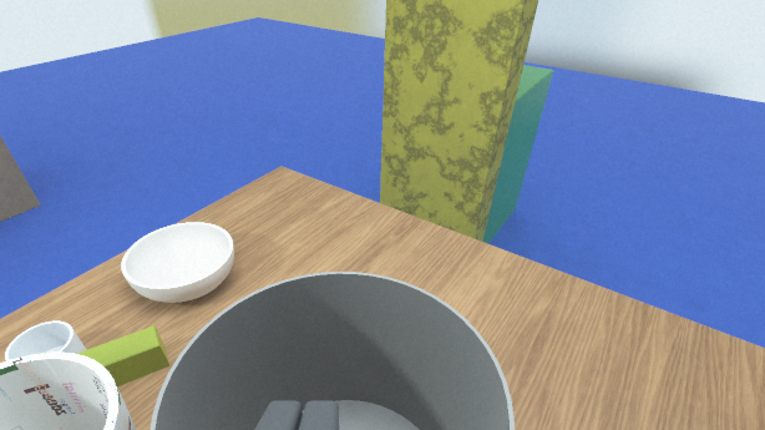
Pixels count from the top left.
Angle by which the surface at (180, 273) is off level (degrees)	0
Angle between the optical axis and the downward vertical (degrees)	56
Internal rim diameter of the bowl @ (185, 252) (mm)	85
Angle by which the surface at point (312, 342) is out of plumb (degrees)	1
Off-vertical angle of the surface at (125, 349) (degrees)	89
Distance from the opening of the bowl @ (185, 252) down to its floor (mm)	29
